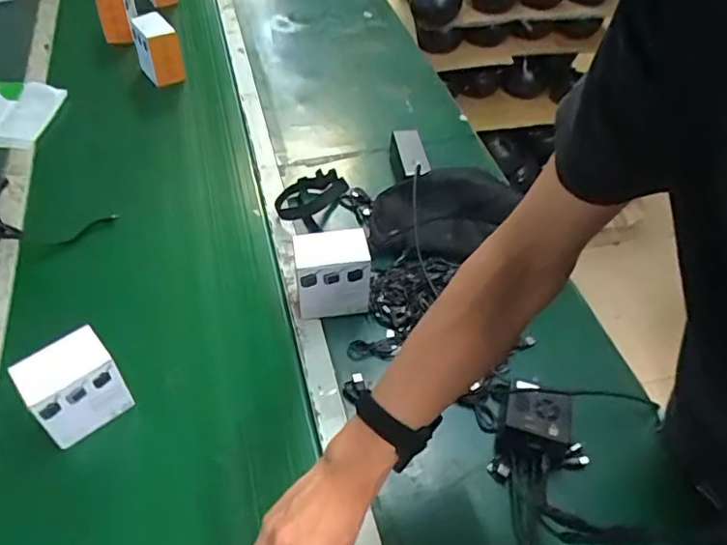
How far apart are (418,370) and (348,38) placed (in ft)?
3.461

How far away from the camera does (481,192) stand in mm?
926

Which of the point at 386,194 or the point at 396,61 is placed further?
the point at 396,61

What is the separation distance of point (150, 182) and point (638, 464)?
1.185 metres

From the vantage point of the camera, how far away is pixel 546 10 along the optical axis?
5.001ft

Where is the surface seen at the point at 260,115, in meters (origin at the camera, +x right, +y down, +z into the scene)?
(-0.216, -0.329, 1.192)

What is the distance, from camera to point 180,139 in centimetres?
135.2

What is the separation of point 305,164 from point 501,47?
0.797 meters

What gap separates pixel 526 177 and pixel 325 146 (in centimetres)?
72.8

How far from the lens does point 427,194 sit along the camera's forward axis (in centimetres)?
90.0

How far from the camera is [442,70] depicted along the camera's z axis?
1.526 meters

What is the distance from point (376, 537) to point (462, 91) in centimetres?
127.5

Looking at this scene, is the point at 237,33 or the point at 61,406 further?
the point at 237,33

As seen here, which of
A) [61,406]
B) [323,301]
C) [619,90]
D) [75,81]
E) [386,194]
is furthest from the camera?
[75,81]

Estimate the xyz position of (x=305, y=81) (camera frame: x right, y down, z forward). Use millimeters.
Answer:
(-127, -411, 1229)

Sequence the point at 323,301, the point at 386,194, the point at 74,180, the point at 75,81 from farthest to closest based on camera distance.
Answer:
1. the point at 74,180
2. the point at 75,81
3. the point at 386,194
4. the point at 323,301

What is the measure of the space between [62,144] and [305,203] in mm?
655

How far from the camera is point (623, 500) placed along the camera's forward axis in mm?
715

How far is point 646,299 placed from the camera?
1.646 m

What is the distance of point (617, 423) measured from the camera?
29.50 inches

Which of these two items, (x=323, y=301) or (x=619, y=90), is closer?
(x=619, y=90)

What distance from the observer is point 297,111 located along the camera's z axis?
1.153 meters

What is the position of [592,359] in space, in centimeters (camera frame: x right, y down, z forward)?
(29.3, 11.3, 75.7)
